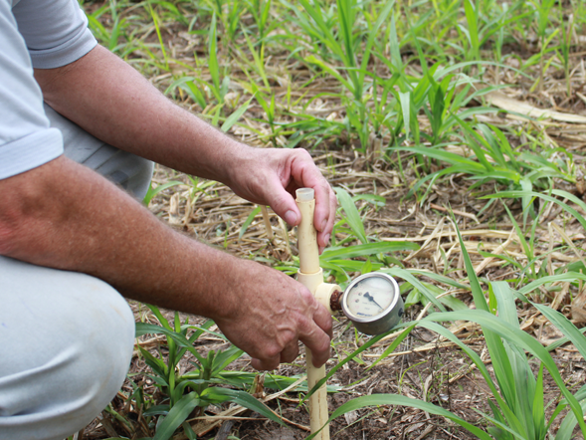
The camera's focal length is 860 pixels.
how wide would u say the gauge glass cover near (371,297) is
Tell me briefly.
I'd say 5cm.
how wide would u say the metal gauge housing near (373,303) is
Tell me briefly.
I'd say 6cm.
how wide would u say the gauge bezel near (381,317) is
Tell me briefly.
I'd say 6cm.
Where along the depth axis is the gauge glass cover near (371,297), counting from the camera? Tell me briefly.
Somewhere near 85cm.
